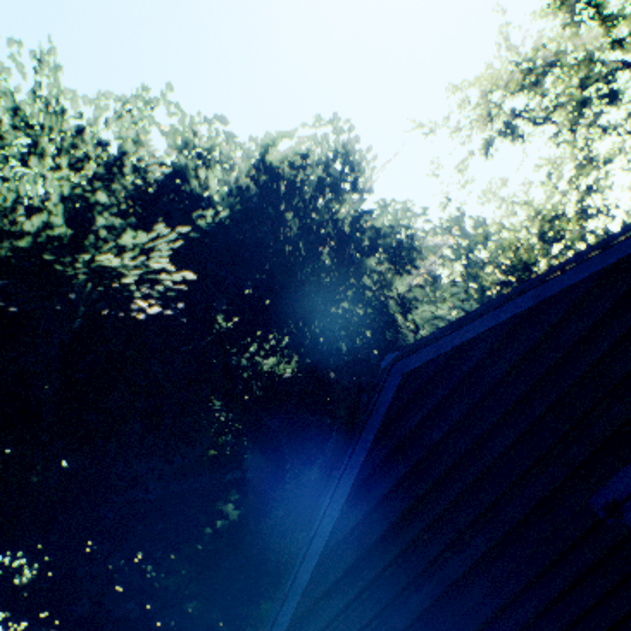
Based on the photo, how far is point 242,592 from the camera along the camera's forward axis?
18435 mm

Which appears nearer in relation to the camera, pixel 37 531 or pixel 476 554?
pixel 476 554

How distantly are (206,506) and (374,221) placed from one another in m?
12.1

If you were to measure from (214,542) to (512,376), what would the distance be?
59.2 ft

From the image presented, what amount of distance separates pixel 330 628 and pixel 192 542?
1439 cm

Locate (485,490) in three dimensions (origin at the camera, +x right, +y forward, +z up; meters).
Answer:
(1.73, 5.38, -1.79)

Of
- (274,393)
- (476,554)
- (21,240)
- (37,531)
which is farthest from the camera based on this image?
(274,393)

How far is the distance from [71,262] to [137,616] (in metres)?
14.1

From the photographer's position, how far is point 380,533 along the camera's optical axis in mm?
5682

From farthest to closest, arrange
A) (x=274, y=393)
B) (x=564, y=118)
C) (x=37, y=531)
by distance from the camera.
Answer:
(x=564, y=118)
(x=274, y=393)
(x=37, y=531)

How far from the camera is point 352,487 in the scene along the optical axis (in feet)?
17.9

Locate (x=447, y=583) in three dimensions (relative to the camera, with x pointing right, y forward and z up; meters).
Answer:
(1.35, 5.28, -2.75)

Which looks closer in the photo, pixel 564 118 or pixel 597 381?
pixel 597 381

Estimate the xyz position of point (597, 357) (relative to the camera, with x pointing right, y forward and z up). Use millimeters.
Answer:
(2740, 5297, -435)

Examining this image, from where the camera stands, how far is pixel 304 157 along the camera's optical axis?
20160 mm

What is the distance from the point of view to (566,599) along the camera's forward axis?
15.9 ft

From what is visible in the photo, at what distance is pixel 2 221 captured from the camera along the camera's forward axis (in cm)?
1090

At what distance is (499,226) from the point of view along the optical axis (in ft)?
133

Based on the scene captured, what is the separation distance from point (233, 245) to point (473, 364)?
522 inches

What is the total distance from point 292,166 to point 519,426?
1606cm

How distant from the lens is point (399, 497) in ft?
18.7

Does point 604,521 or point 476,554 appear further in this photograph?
point 476,554

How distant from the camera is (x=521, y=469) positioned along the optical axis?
17.4 feet
